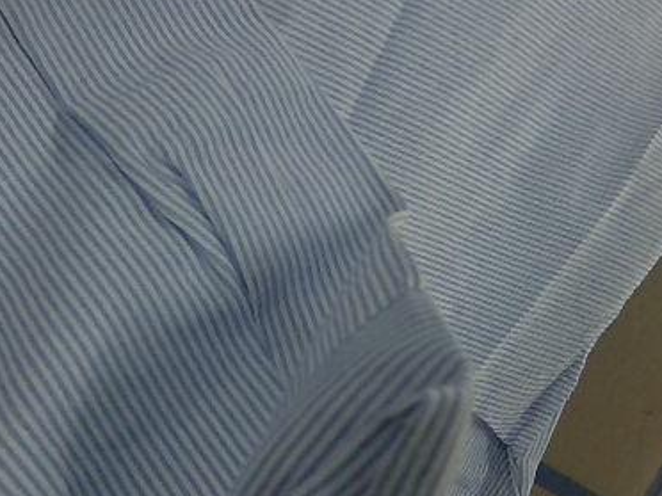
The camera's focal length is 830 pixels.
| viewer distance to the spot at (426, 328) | 19.7 cm |
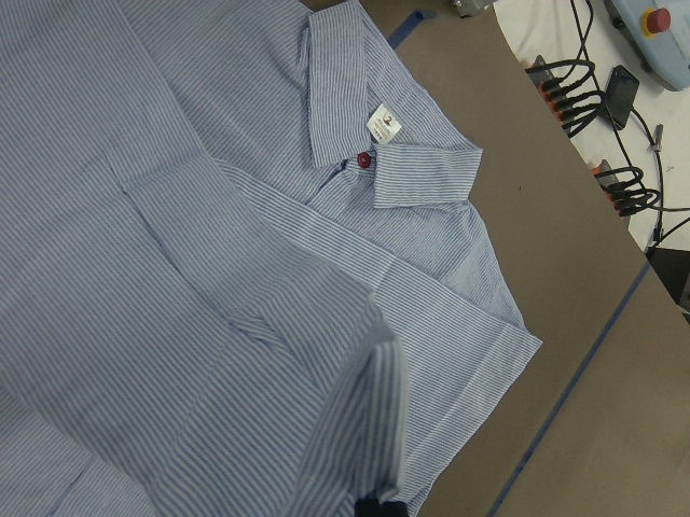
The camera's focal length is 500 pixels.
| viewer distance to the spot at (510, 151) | 47.1 cm |
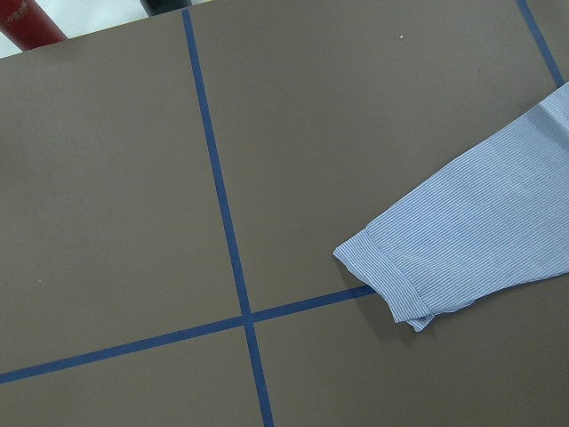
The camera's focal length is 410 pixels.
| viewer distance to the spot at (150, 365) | 42.6 cm |
